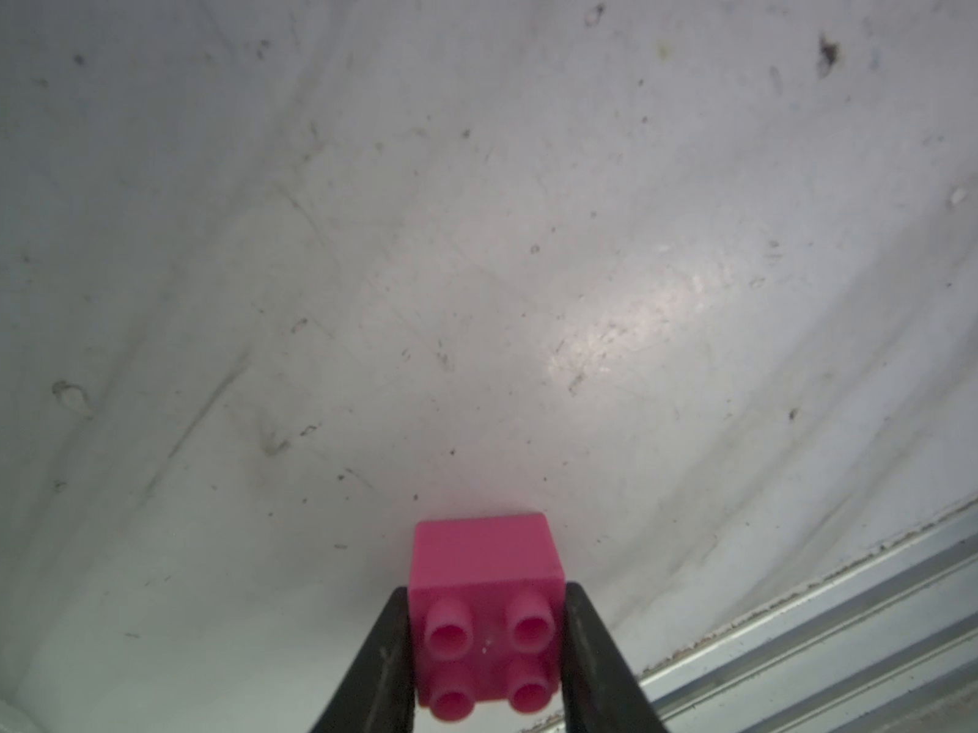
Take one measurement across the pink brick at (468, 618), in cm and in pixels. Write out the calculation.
Actual size: about 3.0 cm
Edge pixels: (411, 623), (562, 611)
Size in the image = sqrt((562 - 411)^2 + (623 - 611)^2) = 151 px
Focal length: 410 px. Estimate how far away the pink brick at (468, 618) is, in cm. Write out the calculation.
Distance = focal length * actual size / size in the image = 410 * 3.0 / 151 = 8.1 cm
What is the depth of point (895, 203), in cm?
8.4
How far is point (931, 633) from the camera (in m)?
0.128
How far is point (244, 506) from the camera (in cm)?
9.0
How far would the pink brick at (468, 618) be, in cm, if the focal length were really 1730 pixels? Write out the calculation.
Distance = focal length * actual size / size in the image = 1730 * 3.0 / 151 = 34.4 cm
